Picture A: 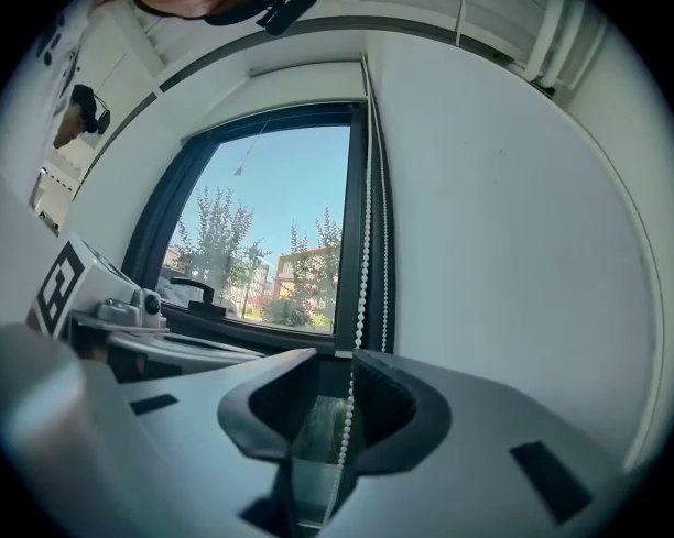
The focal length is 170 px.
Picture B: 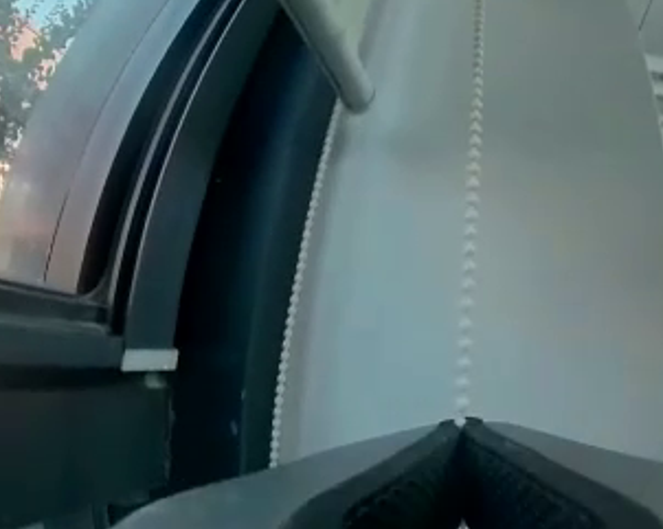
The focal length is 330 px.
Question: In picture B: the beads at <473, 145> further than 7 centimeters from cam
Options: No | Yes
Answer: Yes

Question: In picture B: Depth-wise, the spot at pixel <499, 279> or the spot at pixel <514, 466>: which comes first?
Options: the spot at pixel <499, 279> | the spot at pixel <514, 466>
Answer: the spot at pixel <514, 466>

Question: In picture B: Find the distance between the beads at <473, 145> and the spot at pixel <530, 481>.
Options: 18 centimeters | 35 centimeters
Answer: 18 centimeters

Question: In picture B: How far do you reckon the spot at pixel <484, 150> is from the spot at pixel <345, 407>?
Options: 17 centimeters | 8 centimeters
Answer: 17 centimeters

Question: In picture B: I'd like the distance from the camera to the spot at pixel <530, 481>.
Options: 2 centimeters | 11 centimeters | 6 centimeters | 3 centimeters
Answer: 6 centimeters

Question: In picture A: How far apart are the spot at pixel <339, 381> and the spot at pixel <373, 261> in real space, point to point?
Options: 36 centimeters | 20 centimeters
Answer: 20 centimeters

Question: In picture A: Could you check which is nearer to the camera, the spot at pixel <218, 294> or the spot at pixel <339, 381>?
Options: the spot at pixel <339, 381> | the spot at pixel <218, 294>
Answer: the spot at pixel <339, 381>

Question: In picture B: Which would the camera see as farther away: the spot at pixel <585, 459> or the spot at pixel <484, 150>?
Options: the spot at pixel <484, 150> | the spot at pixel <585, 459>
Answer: the spot at pixel <484, 150>

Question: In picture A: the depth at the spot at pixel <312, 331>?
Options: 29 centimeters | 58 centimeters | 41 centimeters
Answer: 29 centimeters

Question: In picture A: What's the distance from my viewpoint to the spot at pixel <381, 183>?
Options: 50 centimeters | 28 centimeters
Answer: 28 centimeters

